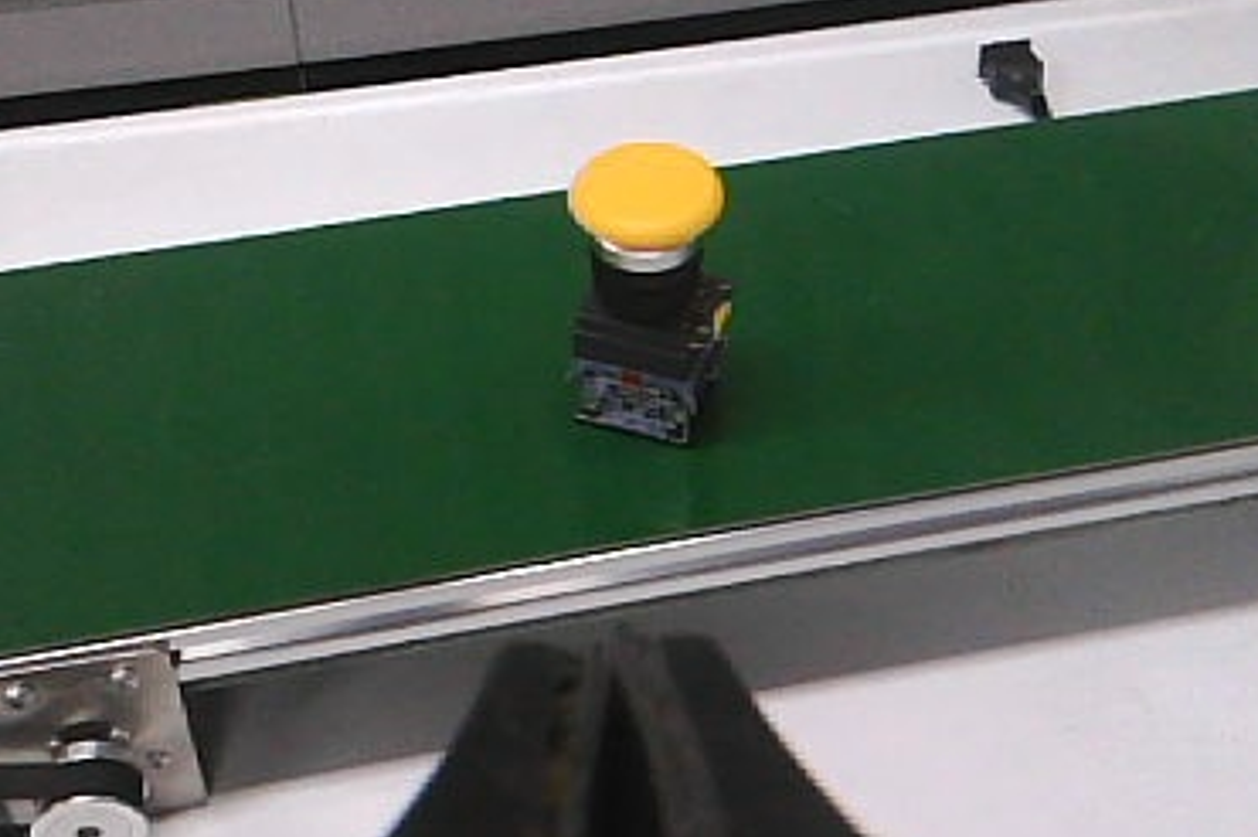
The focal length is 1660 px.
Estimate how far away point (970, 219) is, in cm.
51.1
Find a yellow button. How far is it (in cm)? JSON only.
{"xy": [644, 195], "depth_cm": 40.9}
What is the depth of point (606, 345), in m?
0.43
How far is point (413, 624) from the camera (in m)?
0.42
